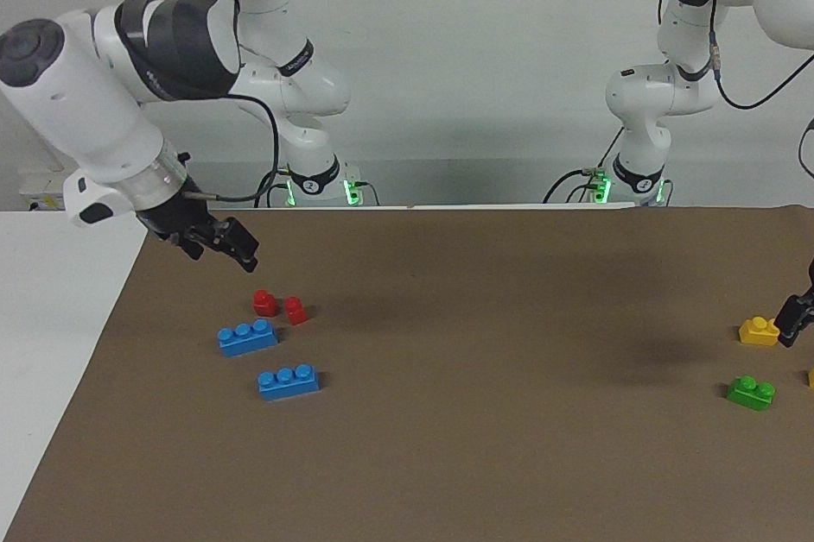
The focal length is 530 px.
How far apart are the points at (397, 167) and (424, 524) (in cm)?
140.3
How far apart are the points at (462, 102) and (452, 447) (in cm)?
121.0
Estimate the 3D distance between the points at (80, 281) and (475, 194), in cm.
129.4
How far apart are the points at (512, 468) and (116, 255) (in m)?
0.95
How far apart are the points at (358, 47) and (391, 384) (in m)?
1.09
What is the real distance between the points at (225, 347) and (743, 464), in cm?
94.2
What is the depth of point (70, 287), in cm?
109.0
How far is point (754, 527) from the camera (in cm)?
84.0
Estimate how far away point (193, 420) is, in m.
0.93
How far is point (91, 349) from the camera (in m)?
1.00
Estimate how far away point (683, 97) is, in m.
1.13
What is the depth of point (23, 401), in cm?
94.0
